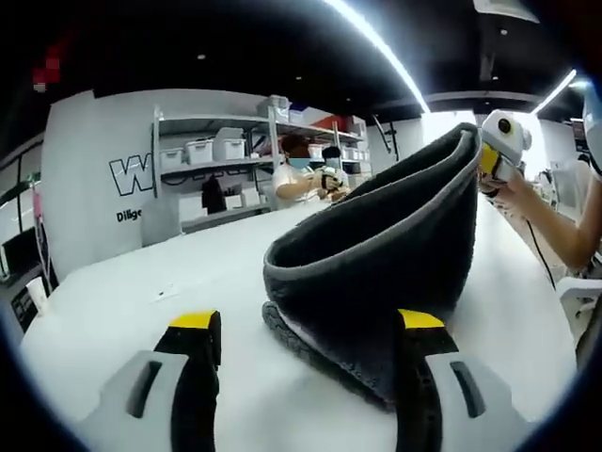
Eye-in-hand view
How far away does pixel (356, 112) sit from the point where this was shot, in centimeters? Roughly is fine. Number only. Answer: 454
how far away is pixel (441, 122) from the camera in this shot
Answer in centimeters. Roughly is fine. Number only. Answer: 383
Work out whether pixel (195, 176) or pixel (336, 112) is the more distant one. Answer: pixel (336, 112)
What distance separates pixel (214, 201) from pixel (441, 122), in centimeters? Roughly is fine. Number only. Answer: 559
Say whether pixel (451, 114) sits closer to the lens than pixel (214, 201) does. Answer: Nope.
